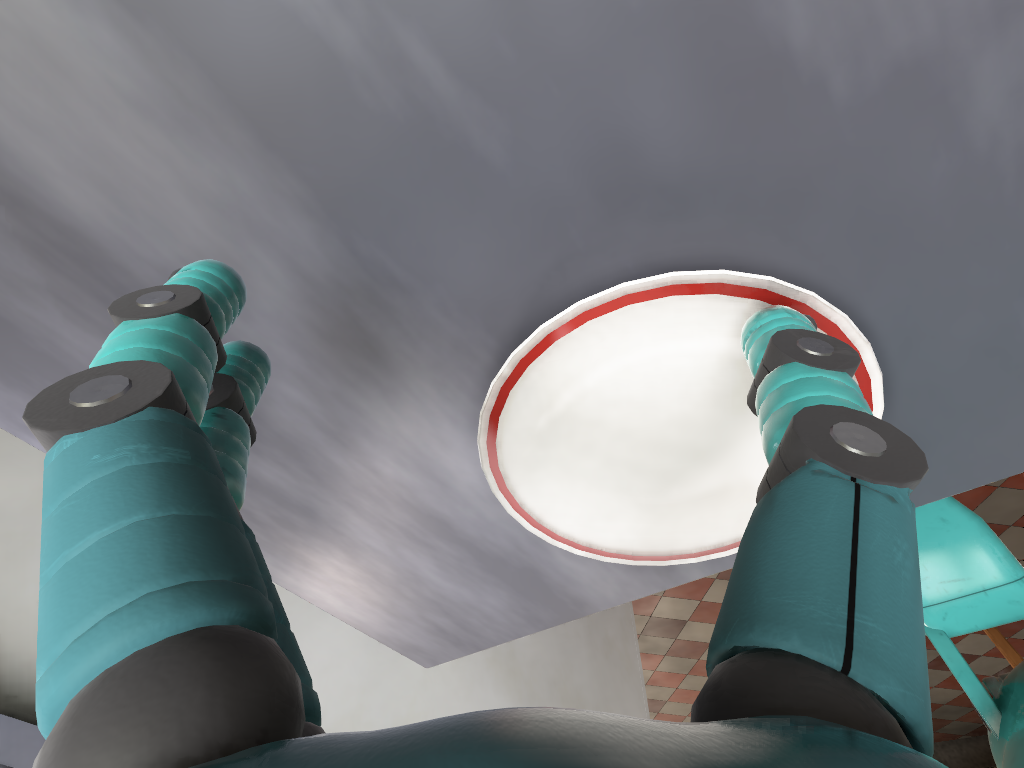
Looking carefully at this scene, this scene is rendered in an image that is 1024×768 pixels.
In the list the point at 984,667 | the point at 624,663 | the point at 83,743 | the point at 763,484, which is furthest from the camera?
the point at 984,667

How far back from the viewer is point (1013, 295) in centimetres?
14.4

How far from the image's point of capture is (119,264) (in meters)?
0.156

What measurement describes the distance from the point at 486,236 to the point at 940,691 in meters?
2.875

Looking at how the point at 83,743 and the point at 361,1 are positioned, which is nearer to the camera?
the point at 83,743

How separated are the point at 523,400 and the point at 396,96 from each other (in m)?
0.098

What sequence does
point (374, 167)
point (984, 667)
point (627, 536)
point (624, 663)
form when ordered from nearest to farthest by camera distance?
1. point (374, 167)
2. point (627, 536)
3. point (624, 663)
4. point (984, 667)

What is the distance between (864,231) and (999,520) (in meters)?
1.811

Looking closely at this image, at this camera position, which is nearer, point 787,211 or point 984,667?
point 787,211

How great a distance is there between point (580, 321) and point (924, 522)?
1.915ft

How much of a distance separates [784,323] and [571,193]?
68 mm

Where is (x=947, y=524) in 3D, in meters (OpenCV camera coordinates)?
(0.461, 0.149, 0.489)

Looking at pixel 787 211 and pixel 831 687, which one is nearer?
pixel 831 687

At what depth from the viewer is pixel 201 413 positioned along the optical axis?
0.264 ft

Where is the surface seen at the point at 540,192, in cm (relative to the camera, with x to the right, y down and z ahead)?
(0.8, -5.6, 13.5)

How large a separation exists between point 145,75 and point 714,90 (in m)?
0.150

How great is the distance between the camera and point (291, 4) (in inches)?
4.45

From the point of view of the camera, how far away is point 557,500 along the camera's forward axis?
7.65 inches

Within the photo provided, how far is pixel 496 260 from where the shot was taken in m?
0.148

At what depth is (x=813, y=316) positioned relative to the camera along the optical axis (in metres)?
0.134

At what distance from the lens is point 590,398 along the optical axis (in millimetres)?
167

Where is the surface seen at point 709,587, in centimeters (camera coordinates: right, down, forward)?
(68.5, 70.6, 160.4)

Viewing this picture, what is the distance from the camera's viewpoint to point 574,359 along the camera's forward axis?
0.153m
